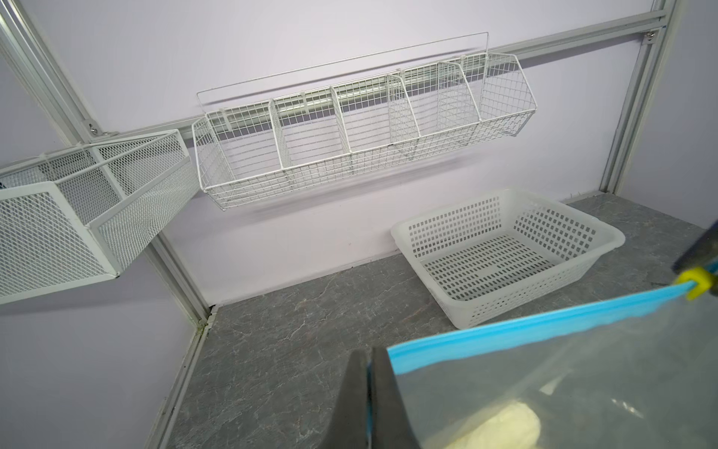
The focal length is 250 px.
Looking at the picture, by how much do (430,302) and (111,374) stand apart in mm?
553

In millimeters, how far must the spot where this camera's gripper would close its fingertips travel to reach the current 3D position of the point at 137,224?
348

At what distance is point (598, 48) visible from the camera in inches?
23.08

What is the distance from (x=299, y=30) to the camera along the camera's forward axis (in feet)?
1.430

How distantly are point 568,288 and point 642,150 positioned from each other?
48.8 centimetres

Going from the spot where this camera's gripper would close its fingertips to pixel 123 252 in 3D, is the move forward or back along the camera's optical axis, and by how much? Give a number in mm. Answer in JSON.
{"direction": "forward", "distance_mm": 181}

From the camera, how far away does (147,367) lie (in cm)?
46.2

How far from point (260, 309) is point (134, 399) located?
0.774 feet

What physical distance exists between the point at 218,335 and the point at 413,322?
0.417 metres

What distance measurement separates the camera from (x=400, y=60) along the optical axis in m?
0.487

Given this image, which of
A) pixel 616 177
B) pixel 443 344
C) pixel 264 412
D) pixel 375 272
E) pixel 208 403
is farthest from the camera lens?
pixel 616 177

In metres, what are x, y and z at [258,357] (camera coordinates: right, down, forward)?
(-0.201, 0.244, 0.483)

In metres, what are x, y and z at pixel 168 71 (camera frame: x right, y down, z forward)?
(-0.328, -0.235, 0.424)

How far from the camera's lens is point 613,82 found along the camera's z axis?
2.078 ft

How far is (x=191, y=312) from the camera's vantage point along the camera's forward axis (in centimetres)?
60.6

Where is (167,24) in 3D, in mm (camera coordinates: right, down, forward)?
(-312, -291, 400)

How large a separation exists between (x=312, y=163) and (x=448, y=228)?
1.236 ft

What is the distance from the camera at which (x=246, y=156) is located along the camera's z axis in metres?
0.508

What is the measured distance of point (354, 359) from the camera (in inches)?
3.40

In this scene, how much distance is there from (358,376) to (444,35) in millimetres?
583

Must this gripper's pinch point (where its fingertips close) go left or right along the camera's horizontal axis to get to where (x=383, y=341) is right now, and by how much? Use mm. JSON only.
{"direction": "right", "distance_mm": 38}

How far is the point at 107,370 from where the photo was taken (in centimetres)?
39.3

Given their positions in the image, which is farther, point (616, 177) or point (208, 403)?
point (616, 177)

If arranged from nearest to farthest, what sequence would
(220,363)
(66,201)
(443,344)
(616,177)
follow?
(443,344)
(66,201)
(220,363)
(616,177)

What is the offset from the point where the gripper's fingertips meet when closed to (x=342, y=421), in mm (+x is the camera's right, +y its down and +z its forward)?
(-5, -3, -29)

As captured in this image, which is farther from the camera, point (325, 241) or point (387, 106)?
point (325, 241)
